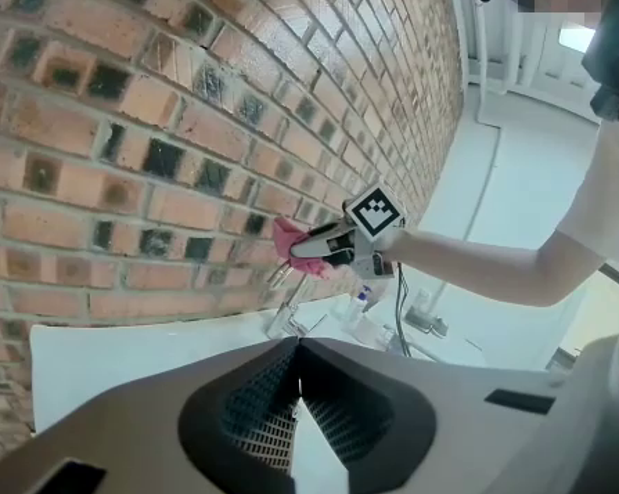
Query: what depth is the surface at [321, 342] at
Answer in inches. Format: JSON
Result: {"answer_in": 4.0}
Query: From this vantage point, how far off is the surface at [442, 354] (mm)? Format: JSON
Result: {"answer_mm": 962}
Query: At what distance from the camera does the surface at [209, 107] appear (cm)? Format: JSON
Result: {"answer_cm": 23.1}
